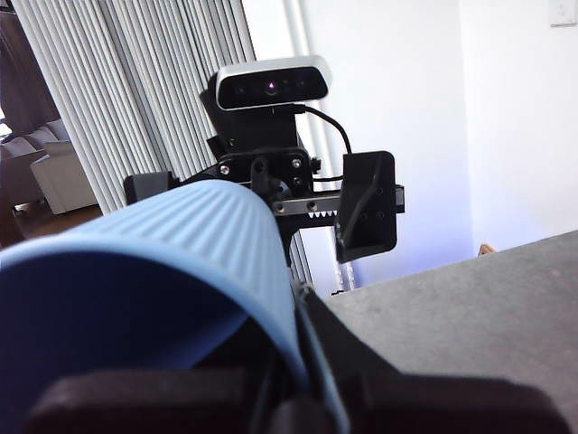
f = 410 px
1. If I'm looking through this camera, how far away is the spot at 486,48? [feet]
4.2 feet
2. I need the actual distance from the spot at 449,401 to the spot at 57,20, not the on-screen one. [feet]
5.0 feet
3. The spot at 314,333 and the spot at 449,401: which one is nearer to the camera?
the spot at 449,401
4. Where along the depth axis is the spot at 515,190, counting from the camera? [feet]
4.4 feet
